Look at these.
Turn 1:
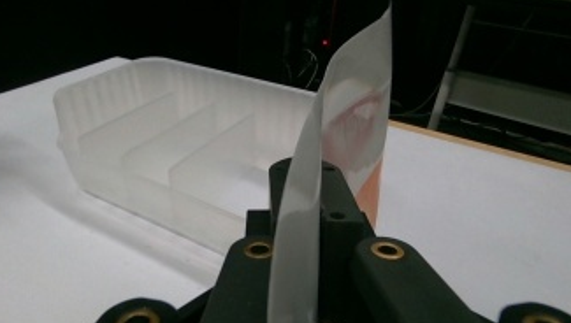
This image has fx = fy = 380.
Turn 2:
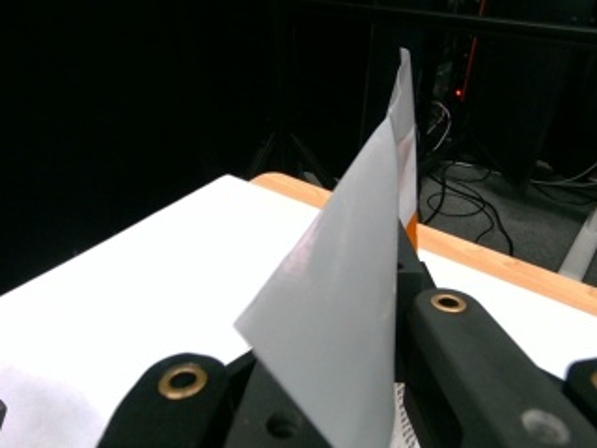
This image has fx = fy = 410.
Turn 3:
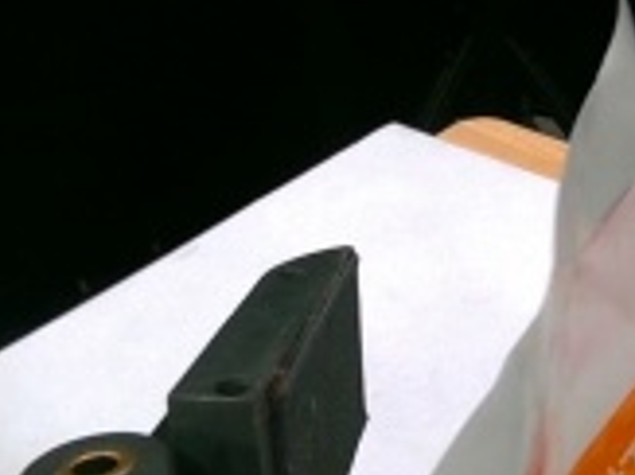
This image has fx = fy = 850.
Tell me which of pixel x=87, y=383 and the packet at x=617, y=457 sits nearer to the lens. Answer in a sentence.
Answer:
For pixel x=87, y=383 versus the packet at x=617, y=457, closer to the camera is the packet at x=617, y=457.
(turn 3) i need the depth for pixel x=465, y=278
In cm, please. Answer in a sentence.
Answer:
The distance from the camera to pixel x=465, y=278 is 41.3 centimetres.
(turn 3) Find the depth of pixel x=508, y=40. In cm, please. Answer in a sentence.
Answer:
The camera's distance to pixel x=508, y=40 comes out to 143.9 centimetres.
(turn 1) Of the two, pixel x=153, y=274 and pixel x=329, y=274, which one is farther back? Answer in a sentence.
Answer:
Given pixel x=153, y=274 and pixel x=329, y=274, the farther one from the lens is pixel x=153, y=274.
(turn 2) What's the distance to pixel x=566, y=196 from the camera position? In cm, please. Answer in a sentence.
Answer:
Along the camera's viewing axis, pixel x=566, y=196 is 163.9 centimetres out.
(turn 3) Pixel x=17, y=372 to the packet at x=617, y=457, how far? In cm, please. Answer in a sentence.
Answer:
In the real scene, pixel x=17, y=372 and the packet at x=617, y=457 are separated by 33.2 centimetres, point to point.
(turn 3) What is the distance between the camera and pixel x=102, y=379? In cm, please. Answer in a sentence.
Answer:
Along the camera's viewing axis, pixel x=102, y=379 is 40.9 centimetres out.
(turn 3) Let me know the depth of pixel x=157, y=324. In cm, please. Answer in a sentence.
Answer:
The camera sees pixel x=157, y=324 at a depth of 43.2 centimetres.
